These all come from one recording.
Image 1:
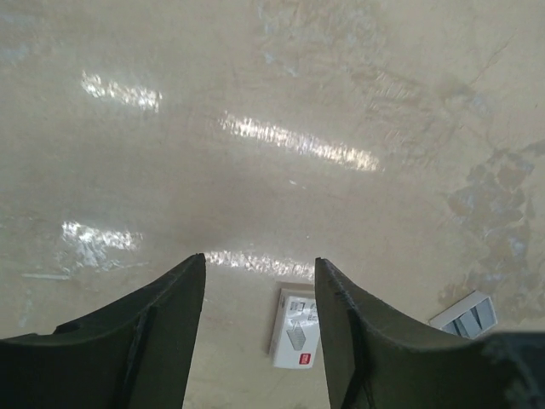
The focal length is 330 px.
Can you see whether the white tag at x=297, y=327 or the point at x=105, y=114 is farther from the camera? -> The white tag at x=297, y=327.
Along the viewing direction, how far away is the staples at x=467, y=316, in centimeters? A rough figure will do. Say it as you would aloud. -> Twenty-eight centimetres.
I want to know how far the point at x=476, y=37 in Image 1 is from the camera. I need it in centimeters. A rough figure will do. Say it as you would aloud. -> Twenty-five centimetres.
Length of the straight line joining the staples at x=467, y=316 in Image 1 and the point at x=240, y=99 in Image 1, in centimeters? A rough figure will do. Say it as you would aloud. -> Twenty-five centimetres.
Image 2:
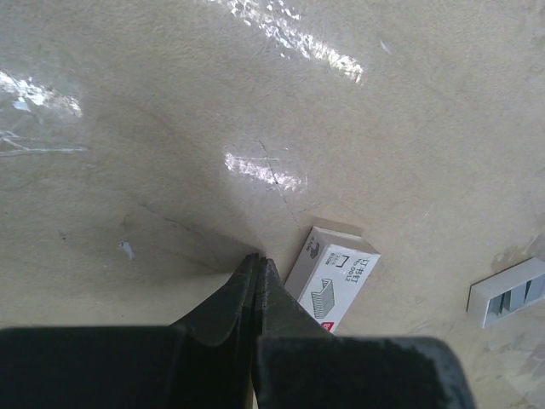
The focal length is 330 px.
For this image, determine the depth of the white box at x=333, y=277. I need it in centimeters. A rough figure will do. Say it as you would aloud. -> Fifteen centimetres.
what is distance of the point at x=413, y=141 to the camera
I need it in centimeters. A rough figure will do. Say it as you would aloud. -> Fifteen centimetres.
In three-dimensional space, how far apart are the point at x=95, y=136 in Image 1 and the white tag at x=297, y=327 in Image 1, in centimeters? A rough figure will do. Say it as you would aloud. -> Eighteen centimetres.
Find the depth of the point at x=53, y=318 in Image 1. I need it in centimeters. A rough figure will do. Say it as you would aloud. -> Twenty-one centimetres.
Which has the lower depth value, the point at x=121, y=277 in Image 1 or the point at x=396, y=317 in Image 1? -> The point at x=396, y=317 in Image 1.
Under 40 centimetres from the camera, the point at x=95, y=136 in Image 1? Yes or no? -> Yes.
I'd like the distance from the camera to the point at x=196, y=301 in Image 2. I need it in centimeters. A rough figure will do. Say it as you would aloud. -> Fifteen centimetres.
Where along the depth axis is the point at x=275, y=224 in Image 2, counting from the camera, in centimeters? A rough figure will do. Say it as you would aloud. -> Fourteen centimetres.
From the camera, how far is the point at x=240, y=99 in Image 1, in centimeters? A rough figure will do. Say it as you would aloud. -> Twenty-two centimetres.
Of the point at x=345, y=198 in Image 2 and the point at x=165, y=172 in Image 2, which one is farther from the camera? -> The point at x=345, y=198 in Image 2.
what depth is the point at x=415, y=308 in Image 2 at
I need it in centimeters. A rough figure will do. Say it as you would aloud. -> Twenty-one centimetres.
